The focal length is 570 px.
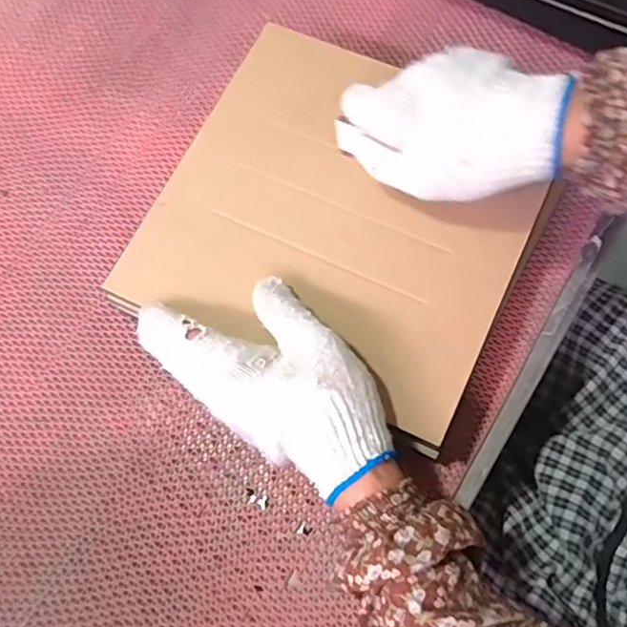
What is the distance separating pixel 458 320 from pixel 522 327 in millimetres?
69

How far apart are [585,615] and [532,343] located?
0.196 m

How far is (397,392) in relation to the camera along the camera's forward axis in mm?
357

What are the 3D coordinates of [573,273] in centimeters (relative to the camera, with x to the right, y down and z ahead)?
(19.4, -3.0, 41.9)

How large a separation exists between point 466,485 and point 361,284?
0.152 meters

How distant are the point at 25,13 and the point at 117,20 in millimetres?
84

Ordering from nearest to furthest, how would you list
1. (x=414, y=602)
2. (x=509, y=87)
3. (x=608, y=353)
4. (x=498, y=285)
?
(x=414, y=602) → (x=509, y=87) → (x=498, y=285) → (x=608, y=353)

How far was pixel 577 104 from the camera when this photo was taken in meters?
0.304

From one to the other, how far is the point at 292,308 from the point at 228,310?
0.164ft

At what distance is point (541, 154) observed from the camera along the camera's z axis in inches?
12.23

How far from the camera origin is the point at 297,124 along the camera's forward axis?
41.7cm

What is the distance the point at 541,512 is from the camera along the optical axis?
1.485 feet

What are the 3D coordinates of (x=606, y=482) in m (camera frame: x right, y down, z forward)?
(0.229, 0.132, 0.436)

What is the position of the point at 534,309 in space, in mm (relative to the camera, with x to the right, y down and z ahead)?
(161, -2, 410)

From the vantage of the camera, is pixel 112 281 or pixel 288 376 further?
pixel 112 281

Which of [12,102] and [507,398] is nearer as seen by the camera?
[507,398]

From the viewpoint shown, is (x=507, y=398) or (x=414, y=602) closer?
(x=414, y=602)

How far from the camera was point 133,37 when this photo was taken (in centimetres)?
51.2

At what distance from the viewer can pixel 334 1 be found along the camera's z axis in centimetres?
50.8

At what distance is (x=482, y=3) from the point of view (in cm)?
48.3

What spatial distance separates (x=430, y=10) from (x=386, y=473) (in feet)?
1.313

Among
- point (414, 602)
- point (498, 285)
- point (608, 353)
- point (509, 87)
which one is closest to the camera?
point (414, 602)

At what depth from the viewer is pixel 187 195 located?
409 millimetres
